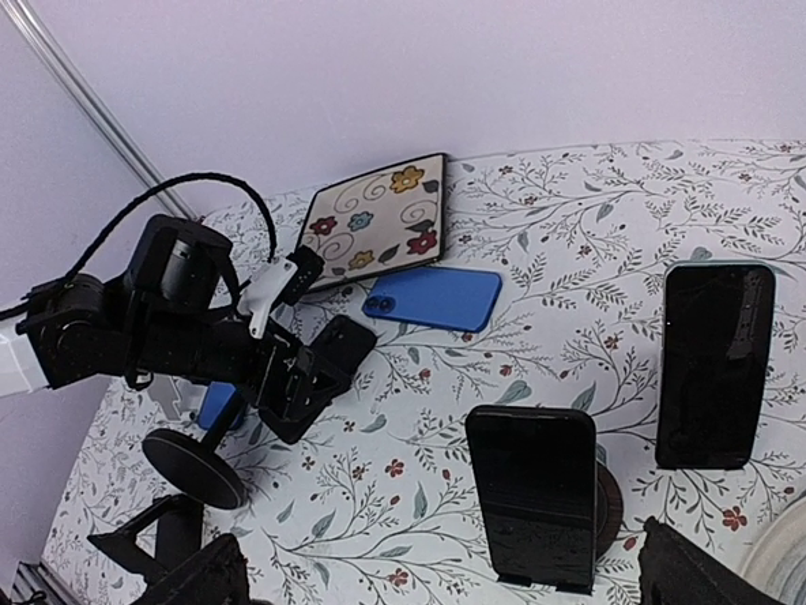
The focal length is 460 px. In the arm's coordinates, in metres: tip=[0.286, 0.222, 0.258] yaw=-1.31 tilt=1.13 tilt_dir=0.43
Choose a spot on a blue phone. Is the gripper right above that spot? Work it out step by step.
Blue phone: pixel (445, 299)
Spot straight below the gripper: (563, 603)
Gap right in the picture ≈ -0.076 m
Gap up in the picture ≈ 0.296 m
Picture right, in the arm's axes = (cos(yaw), sin(yaw)) = (cos(-1.31), sin(-1.31)) = (0.258, -0.966)
Picture up, in the arm's axes = (-sin(yaw), cos(yaw)) = (0.966, 0.258)
Move = gap right × picture right + gap up × picture up = -0.076 × (0.258, -0.966) + 0.296 × (0.966, 0.258) = (0.266, 0.150) m
Target = tip + move = (0.286, 0.222) + (0.266, 0.150) = (0.552, 0.372) m
Distance to move = √(0.266² + 0.150²) = 0.305 m
Lined up (within 0.02 m)? 0.305 ≥ 0.02, so no
